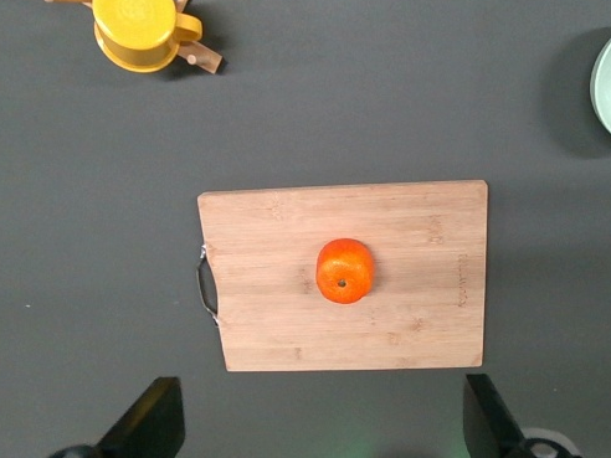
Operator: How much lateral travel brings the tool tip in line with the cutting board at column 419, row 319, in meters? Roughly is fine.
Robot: 0.09 m to the right
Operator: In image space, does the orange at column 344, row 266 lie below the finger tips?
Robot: no
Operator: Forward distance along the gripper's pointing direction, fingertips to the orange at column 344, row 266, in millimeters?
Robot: 348 mm
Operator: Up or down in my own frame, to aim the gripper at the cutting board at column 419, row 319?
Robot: down
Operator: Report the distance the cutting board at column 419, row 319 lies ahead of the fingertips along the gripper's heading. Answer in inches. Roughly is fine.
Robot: 16 in
